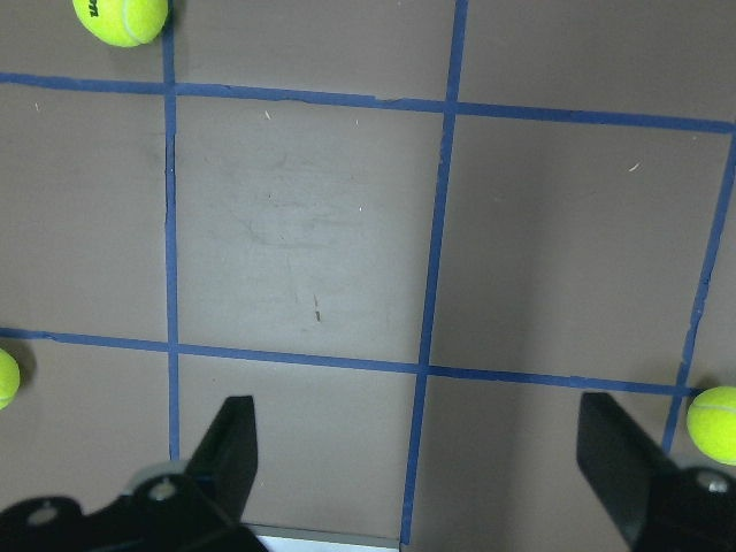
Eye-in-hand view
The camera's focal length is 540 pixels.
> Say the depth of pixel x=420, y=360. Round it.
Approximately 50 centimetres.
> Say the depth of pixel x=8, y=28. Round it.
Approximately 44 centimetres.
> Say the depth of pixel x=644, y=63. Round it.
Approximately 43 centimetres.
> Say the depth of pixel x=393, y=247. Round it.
Approximately 48 centimetres.
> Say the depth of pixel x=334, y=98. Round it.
Approximately 45 centimetres.
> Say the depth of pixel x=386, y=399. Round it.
Approximately 51 centimetres.
